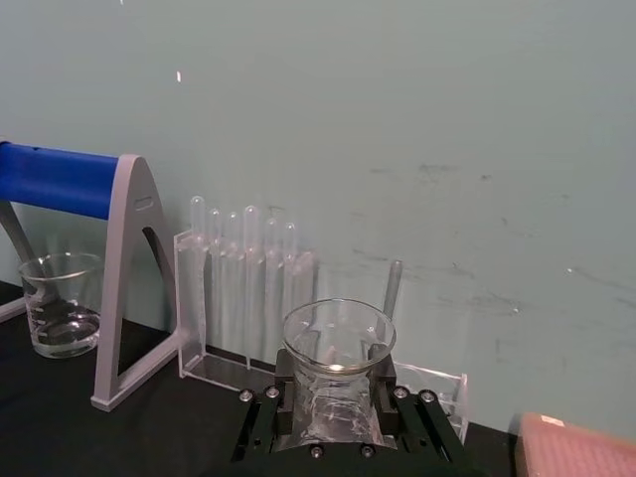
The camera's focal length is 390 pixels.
The surface at x=557, y=455 or the surface at x=84, y=356, farther from camera?
A: the surface at x=557, y=455 B: the surface at x=84, y=356
-> B: the surface at x=84, y=356
How far into the scene is the surface at x=456, y=74, counting from the camera?
A: 0.359 m B: 0.528 m
-> A: 0.359 m
The surface at x=571, y=226 — depth?
A: 0.718 m B: 0.361 m
-> B: 0.361 m
Which is nearer to us in this shot, the surface at x=24, y=259 or the surface at x=378, y=50?
A: the surface at x=378, y=50 B: the surface at x=24, y=259
-> A: the surface at x=378, y=50
Where along the depth axis is the surface at x=432, y=82, counting from the camera?
A: 0.595 m B: 0.368 m
-> B: 0.368 m
